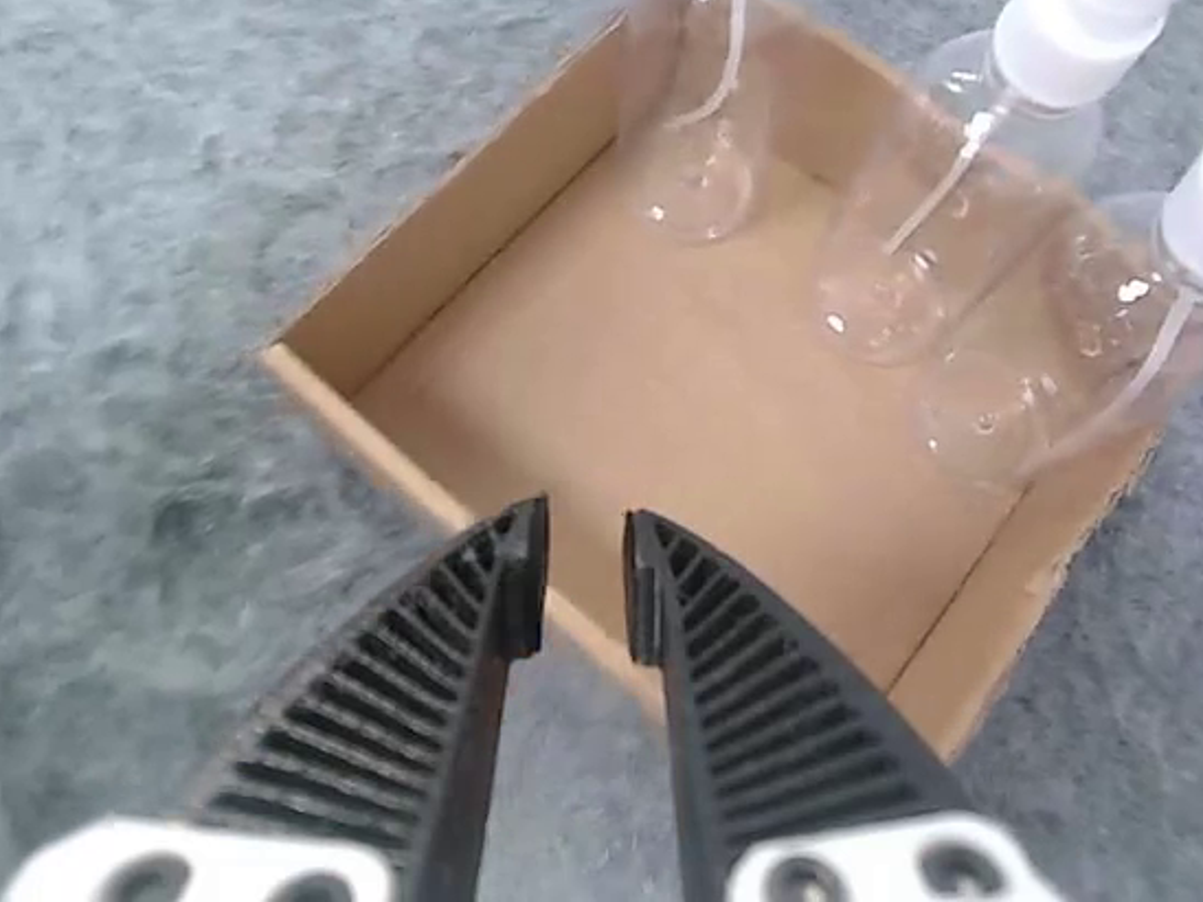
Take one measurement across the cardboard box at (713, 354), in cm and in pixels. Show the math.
Real size ≈ 16.3 cm
Opposite edges: (495, 136), (1015, 656)
Apparent size = √((1015 − 495)² + (656 − 136)²) = 735 px
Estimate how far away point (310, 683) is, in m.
0.094
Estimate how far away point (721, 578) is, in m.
0.113
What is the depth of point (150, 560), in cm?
23.9
